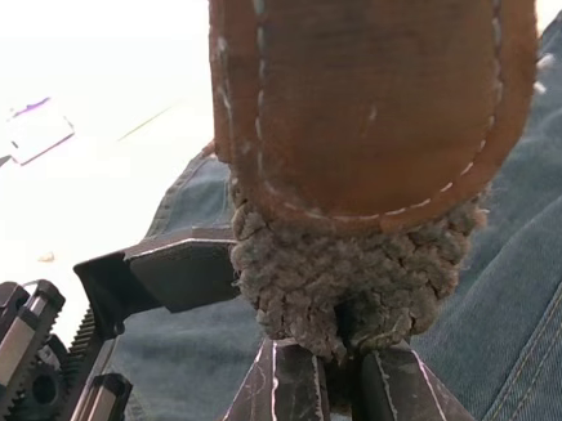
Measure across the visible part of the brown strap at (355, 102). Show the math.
Real span ≈ 3.9 cm
Edge pixels: (214, 102), (529, 102)
Span in the image = 529 - 214 = 315 px
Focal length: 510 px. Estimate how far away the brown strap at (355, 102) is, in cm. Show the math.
Depth = focal length * real span / span in the image = 510 * 3.9 / 315 = 6.3 cm
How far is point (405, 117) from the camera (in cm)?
6.0
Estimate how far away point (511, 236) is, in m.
0.256
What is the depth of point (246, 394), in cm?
7.1
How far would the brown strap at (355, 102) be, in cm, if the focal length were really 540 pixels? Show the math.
Depth = focal length * real span / span in the image = 540 * 3.9 / 315 = 6.7 cm
